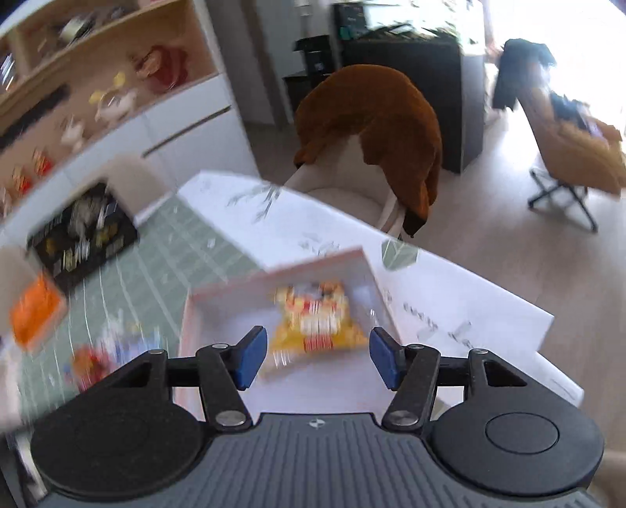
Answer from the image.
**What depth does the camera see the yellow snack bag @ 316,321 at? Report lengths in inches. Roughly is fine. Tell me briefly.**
The distance between the lens and the yellow snack bag @ 316,321 is 11 inches.

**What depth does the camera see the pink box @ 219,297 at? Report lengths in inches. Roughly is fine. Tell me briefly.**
The distance between the lens and the pink box @ 219,297 is 12 inches.

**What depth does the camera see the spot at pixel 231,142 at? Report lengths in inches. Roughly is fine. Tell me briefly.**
The distance between the lens and the spot at pixel 231,142 is 52 inches.

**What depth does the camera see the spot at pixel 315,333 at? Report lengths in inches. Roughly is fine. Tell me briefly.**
The distance between the lens and the spot at pixel 315,333 is 11 inches.

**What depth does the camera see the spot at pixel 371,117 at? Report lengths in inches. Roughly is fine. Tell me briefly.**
The distance between the lens and the spot at pixel 371,117 is 31 inches.

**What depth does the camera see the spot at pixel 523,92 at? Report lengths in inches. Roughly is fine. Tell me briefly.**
The distance between the lens and the spot at pixel 523,92 is 42 inches.

